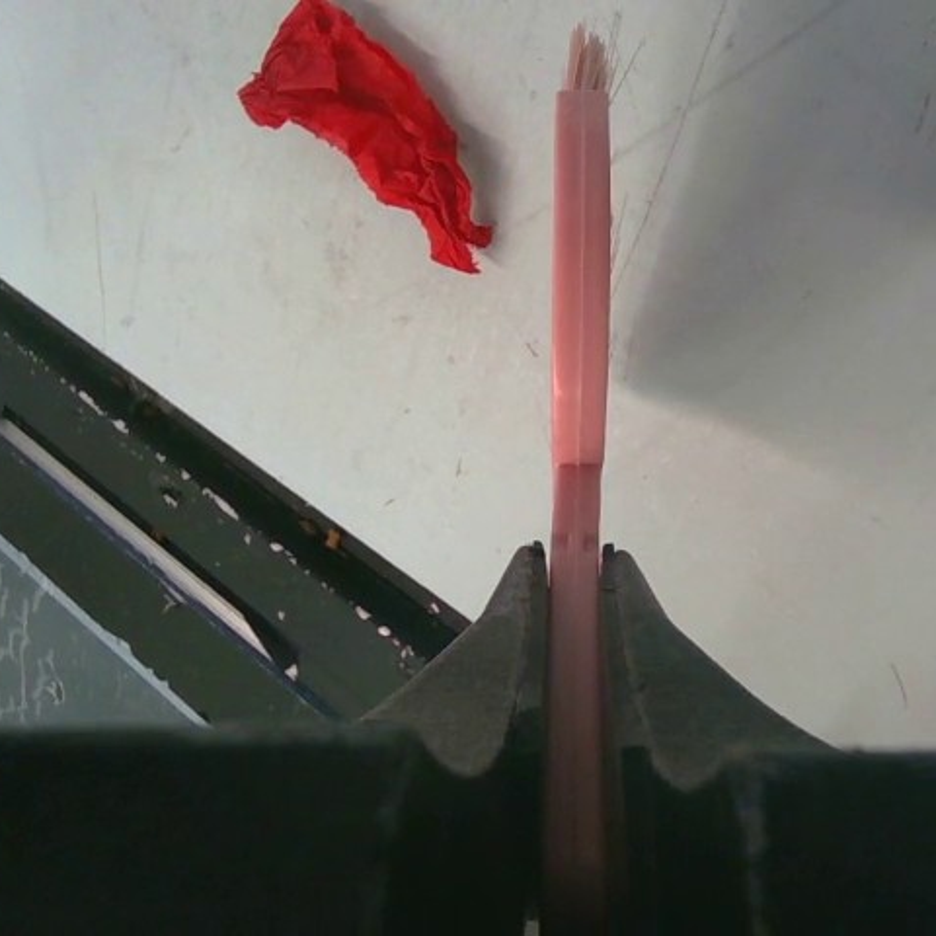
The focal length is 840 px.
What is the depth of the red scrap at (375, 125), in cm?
31.4
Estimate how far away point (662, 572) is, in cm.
30.1
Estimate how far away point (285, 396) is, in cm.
36.4
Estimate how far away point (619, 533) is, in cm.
30.6
